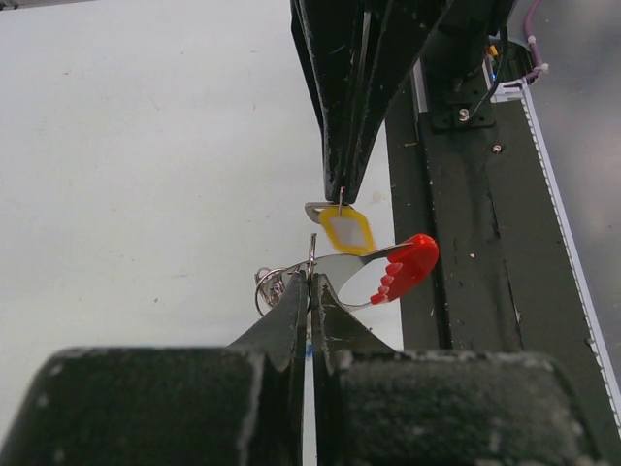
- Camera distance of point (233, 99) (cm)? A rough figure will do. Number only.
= 50
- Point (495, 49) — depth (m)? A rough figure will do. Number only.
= 0.48
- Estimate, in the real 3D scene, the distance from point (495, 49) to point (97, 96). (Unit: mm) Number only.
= 546
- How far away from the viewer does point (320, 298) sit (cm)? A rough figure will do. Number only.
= 11
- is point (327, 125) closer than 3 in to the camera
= No
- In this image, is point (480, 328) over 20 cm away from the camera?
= Yes
